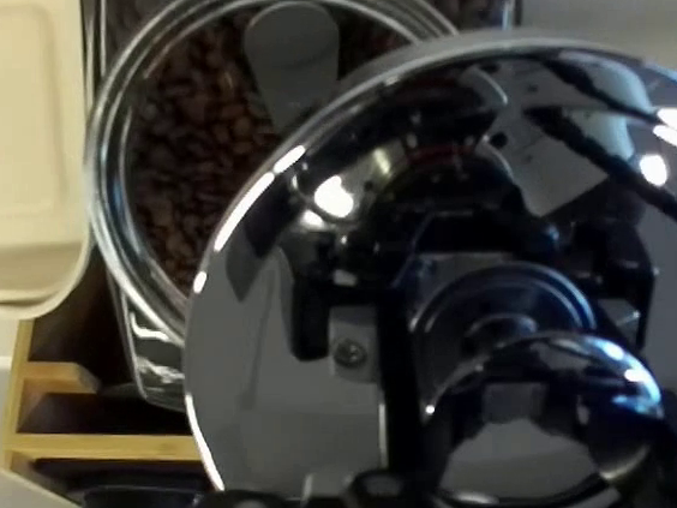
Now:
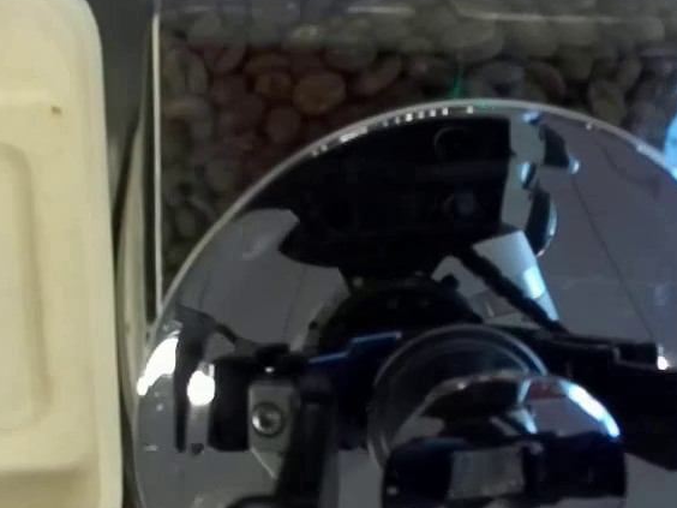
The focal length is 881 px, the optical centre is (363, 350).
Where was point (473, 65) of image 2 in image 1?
out of view
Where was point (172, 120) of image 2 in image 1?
out of view
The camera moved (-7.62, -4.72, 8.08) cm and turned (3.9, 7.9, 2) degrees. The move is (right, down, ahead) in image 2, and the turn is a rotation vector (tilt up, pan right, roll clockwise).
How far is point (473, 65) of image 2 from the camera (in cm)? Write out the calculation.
Same point in image 1: out of view, so can't triangulate
Depth by eye ≈ 17.9 cm
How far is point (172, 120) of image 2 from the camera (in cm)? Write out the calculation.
Same point in image 1: out of view, so can't triangulate
Depth by eye ≈ 18.0 cm
